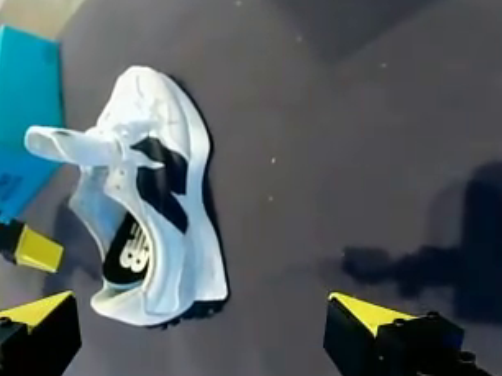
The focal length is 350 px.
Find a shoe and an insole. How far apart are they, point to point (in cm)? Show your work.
Shoe: pixel (141, 160), depth ≈ 32.2 cm
Insole: pixel (127, 258), depth ≈ 30.7 cm
Difference in the image plane ≈ 9.2 cm
Depth difference = 32.2 - 30.7 = 1.5 cm
Straight-line distance = √(difference in the image plane² + depth difference²) = √(9.2² + 1.5²) = 9.3 cm
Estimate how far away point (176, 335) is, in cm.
36.1
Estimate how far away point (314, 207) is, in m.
0.284
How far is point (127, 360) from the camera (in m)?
0.409
